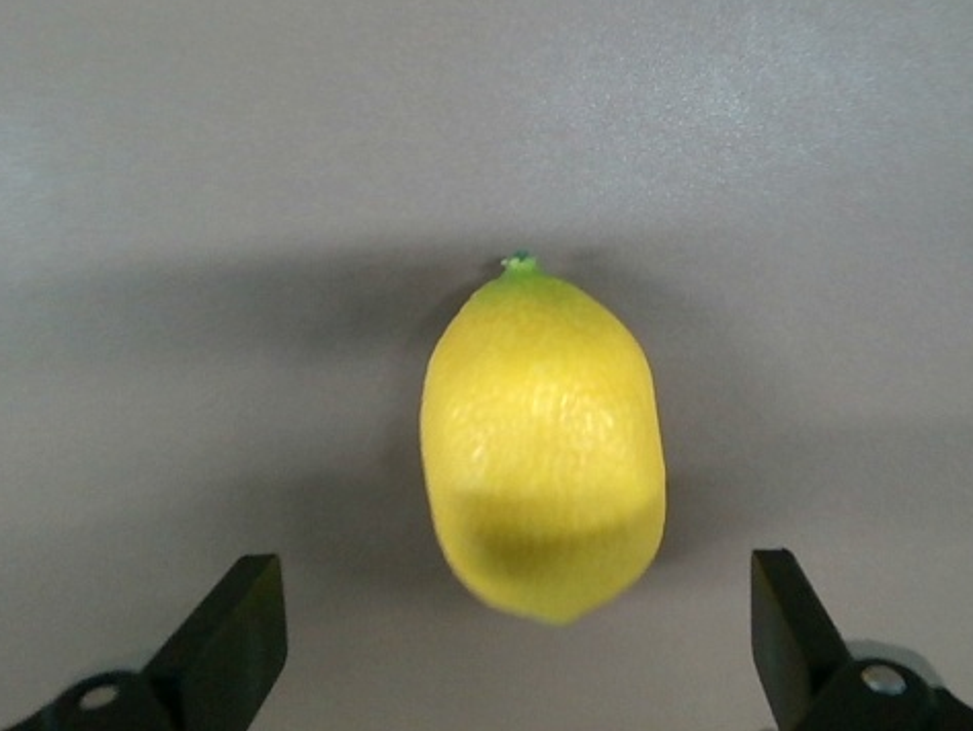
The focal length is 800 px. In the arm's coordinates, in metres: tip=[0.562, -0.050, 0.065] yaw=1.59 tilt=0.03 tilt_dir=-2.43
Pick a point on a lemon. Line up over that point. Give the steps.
Lemon: at (540, 446)
Where the gripper would land: (522, 547)
Gap right in the picture ≈ 0.004 m
Gap up in the picture ≈ 0.023 m
Picture right, in the arm's axes = (cos(yaw), sin(yaw)) = (cos(1.59), sin(1.59)) = (-0.019, 1.000)
Picture up, in the arm's axes = (-sin(yaw), cos(yaw)) = (-1.000, -0.019)
Move = gap right * picture right + gap up * picture up = 0.004 * (-0.019, 1.000) + 0.023 * (-1.000, -0.019) = (-0.023, 0.004) m
New position = tip + move = (0.562, -0.050) + (-0.023, 0.004) = (0.539, -0.046) m
Length of the move = sqrt((-0.023)^2 + 0.004^2) = 0.023 m
Lined up before moving (within 0.02 m)? 0.023 >= 0.02, so no
